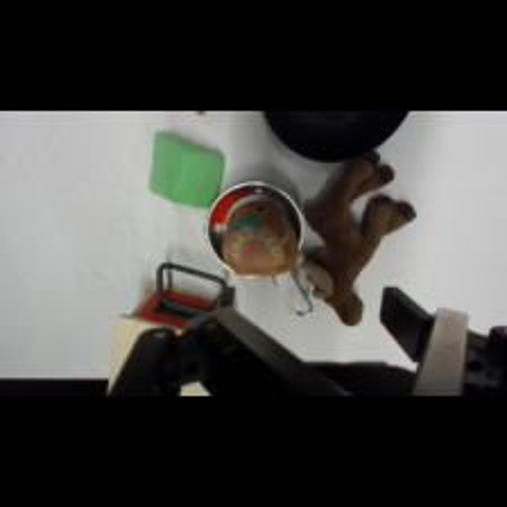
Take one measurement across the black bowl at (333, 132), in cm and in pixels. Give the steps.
Real span ≈ 13.0 cm
Edge pixels: (277, 137), (390, 134)
Apparent span = √((390 - 277)² + (137 - 134)²) = 113 px
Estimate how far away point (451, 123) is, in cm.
35.9
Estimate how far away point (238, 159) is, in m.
0.39
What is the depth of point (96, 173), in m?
0.40
